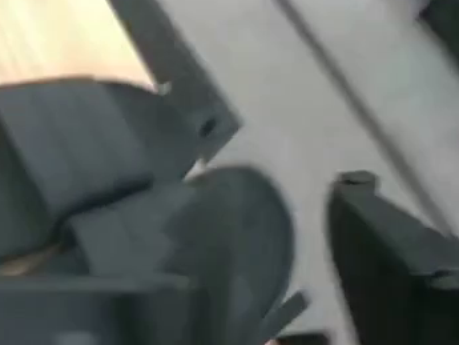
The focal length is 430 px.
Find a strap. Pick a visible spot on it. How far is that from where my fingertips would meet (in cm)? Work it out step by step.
Where the fingertips would meet: pixel (281, 186), depth ≈ 10.9 cm
Strap: pixel (71, 136), depth ≈ 23.4 cm
Forward = object depth − fingertip depth = 23.4 − 10.9 = 12.5 cm
Right of the fingertips ≈ -10.2 cm
Down from the fingertips ≈ -0.5 cm
Total distance = √(forward² + right² + down²) = √(12.5² + (-10.2)² + (-0.5)²) = 16.1 cm
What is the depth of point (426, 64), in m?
2.343
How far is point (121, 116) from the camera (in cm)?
26.1
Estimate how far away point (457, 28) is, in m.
2.393
